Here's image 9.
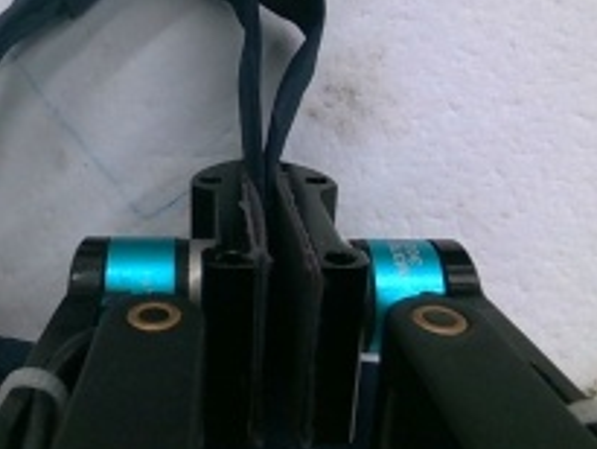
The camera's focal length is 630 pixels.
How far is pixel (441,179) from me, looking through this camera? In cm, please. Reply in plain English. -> Pixel (441,179) sits 12.3 centimeters from the camera.
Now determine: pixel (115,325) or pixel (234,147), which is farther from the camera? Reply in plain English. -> From the camera's viewpoint, the farther of pixel (115,325) and pixel (234,147) is pixel (234,147).
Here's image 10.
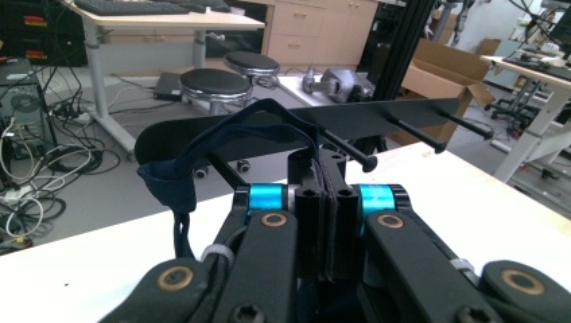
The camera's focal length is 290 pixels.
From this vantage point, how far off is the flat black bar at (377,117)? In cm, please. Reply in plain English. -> From the lens, the flat black bar at (377,117) is about 18.4 centimeters away.
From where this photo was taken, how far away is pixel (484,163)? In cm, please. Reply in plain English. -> Pixel (484,163) appears at a camera distance of 210.7 centimeters.
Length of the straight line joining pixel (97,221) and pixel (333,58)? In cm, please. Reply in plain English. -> A straight line from pixel (97,221) to pixel (333,58) would be 282.8 centimeters long.
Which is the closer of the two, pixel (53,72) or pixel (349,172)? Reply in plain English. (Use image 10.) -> Looking at pixel (53,72) and pixel (349,172), what sits nearer the lens is pixel (349,172).
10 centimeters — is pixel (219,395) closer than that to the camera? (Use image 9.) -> Yes
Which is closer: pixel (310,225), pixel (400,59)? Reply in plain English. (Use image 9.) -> Of pixel (310,225) and pixel (400,59), nearest the camera position is pixel (310,225).
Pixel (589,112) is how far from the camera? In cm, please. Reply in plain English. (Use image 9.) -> The depth at pixel (589,112) is 12.7 centimeters.
